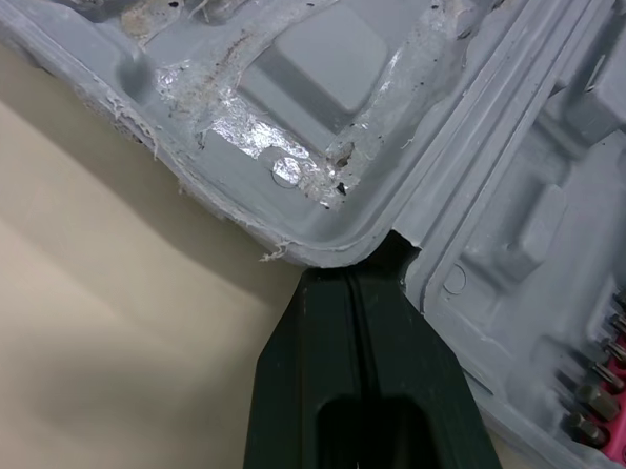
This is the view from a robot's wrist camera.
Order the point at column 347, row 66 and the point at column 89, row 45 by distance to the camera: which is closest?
point at column 89, row 45

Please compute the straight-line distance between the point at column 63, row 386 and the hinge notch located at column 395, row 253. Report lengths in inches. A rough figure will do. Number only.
3

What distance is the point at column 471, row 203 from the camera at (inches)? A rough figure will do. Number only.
4

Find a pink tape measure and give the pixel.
no pink tape measure in view

